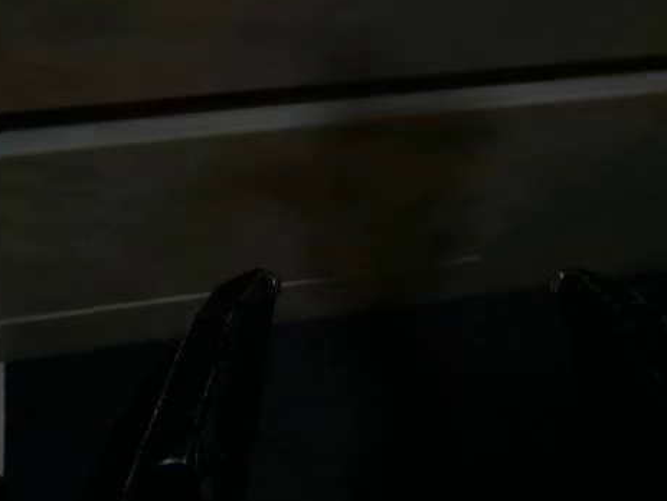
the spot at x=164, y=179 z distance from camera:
25 cm
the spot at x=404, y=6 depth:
15 cm
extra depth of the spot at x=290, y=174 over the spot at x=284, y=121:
5 cm
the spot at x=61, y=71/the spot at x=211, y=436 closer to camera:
The spot at x=211, y=436
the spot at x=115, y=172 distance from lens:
24 cm
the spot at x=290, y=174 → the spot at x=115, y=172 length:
7 cm
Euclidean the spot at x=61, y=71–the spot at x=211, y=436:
13 cm
